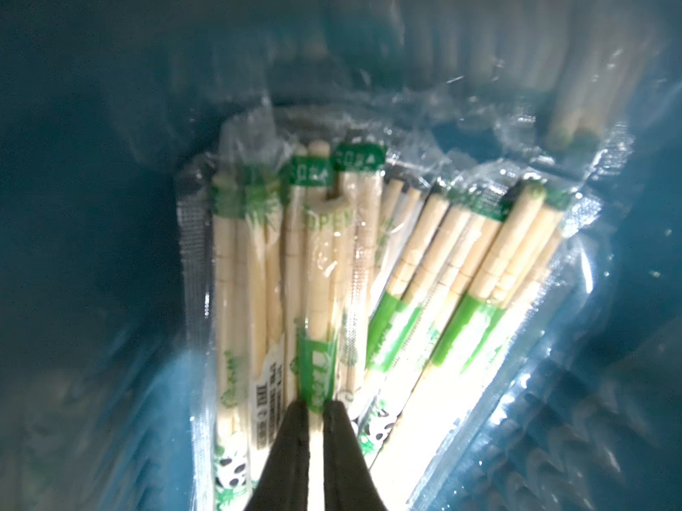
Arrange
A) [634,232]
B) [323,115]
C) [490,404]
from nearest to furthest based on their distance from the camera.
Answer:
1. [323,115]
2. [634,232]
3. [490,404]

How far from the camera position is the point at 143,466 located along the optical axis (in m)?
0.095

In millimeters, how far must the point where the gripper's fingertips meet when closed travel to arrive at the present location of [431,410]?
44

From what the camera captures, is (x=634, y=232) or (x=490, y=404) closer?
(x=634, y=232)

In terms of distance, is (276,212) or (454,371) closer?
(276,212)

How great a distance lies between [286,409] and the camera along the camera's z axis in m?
0.085

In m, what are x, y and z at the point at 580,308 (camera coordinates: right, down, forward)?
(0.079, 0.016, 0.103)

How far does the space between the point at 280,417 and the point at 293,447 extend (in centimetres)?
1.5

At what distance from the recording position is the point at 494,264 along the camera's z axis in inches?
3.37

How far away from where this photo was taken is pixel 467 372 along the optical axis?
0.335 feet

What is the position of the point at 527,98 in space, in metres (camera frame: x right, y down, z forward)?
(0.042, -0.034, 0.070)

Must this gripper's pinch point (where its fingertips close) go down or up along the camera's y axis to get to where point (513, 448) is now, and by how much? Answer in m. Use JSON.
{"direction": "down", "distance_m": 0.024}

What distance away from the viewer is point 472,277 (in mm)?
88

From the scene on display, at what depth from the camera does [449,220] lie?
3.19 inches

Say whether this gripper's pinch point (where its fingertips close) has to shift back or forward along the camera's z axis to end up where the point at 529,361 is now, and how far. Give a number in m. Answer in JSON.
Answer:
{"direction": "forward", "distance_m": 0.019}

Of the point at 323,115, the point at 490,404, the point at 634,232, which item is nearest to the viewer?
the point at 323,115

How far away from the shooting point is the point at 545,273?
9.2 cm

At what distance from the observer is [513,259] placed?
0.086 meters

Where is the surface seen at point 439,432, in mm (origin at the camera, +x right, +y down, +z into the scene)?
(39, 67, 119)

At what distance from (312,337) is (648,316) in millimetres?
96

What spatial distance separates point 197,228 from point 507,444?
14.4cm

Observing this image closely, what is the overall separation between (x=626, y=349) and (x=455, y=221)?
0.220 ft

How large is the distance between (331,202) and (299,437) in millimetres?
59

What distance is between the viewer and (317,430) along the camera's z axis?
0.281 feet

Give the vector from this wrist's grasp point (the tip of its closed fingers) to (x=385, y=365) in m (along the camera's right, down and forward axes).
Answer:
(0.023, -0.016, 0.003)

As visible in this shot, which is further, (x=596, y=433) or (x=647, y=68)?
(x=596, y=433)

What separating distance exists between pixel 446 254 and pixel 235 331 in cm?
6.1
